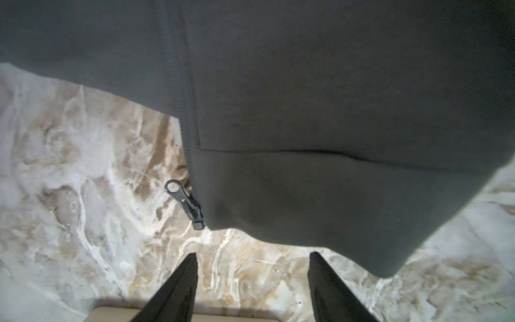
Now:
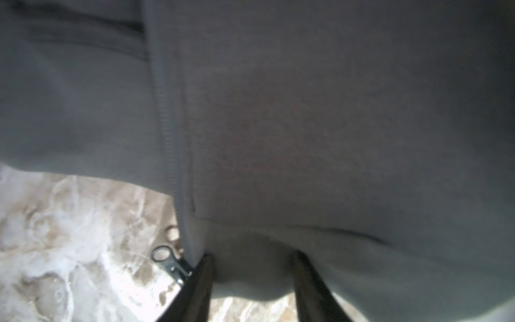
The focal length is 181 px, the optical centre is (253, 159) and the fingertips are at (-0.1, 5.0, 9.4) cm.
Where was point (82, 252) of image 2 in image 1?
[91, 167]
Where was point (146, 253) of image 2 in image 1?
[145, 171]
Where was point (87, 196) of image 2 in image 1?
[93, 115]
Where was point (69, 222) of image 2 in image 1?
[79, 139]
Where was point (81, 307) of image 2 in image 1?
[91, 218]
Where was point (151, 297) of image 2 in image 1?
[149, 212]
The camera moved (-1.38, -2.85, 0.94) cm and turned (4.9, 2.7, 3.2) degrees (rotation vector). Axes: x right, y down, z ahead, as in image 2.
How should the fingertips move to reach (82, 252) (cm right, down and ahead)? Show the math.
In image 1: (91, 167)
Lens distortion: small, but non-square pixels can throw off triangulation
Depth by eye ≈ 10.3 cm
Right of the camera ≈ -9.8 cm
Down from the camera ≈ 5.0 cm
Offset = (right, down, depth) - fingertips = (-9.8, 5.0, 10.3) - (-0.1, 5.0, 9.4) = (-9.7, 0.0, 0.9) cm
Is that point where the fingertips would close? no
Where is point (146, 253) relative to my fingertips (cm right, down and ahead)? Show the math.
In image 1: (145, 171)
Lens distortion: small, but non-square pixels can throw off triangulation
Depth by eye ≈ 10.0 cm
Right of the camera ≈ -5.9 cm
Down from the camera ≈ 4.9 cm
Offset = (right, down, depth) - fingertips = (-5.9, 4.9, 10.0) - (-0.1, 5.0, 9.4) = (-5.8, -0.1, 0.6) cm
Is that point where the fingertips would close? no
